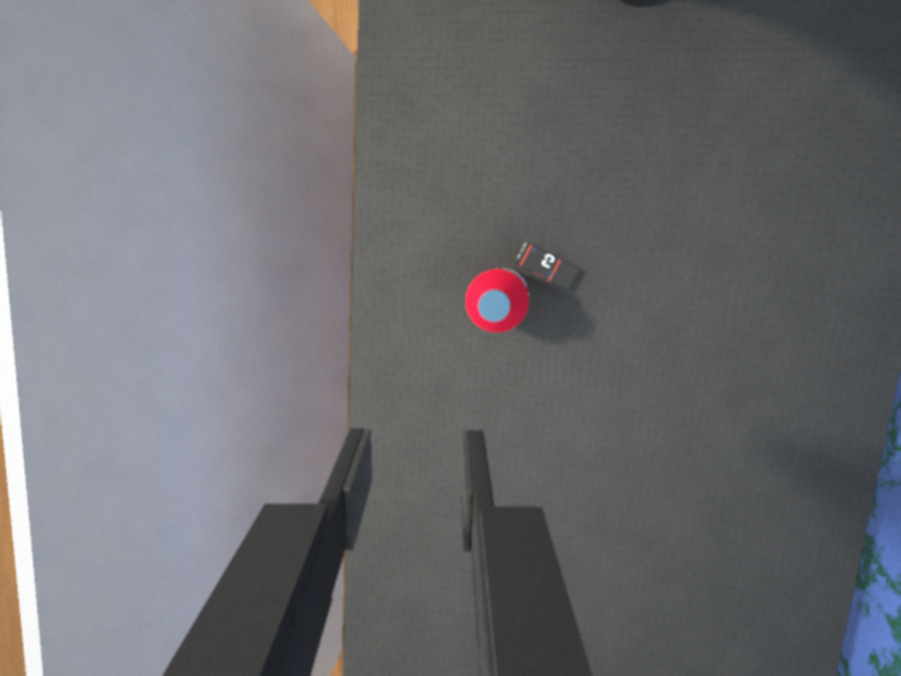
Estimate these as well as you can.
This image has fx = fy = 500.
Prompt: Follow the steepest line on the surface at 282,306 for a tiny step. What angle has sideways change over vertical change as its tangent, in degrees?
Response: 0

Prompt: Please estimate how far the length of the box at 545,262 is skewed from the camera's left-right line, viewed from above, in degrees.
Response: 27

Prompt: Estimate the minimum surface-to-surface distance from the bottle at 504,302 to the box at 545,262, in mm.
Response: 9

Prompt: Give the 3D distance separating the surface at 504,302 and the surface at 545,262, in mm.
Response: 164

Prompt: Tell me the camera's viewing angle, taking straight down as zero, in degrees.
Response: 12

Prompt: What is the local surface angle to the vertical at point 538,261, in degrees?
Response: 90

